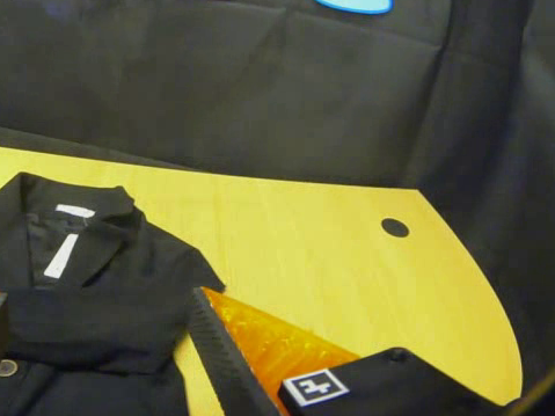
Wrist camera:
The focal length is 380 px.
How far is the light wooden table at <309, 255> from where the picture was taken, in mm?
521

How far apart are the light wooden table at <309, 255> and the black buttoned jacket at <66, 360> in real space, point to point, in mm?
341

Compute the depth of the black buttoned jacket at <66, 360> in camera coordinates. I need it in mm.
262

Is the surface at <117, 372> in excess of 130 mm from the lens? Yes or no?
yes

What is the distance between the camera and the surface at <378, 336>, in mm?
417

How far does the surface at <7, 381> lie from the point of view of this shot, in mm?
226

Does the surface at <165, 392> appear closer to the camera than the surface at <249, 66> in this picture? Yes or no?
yes

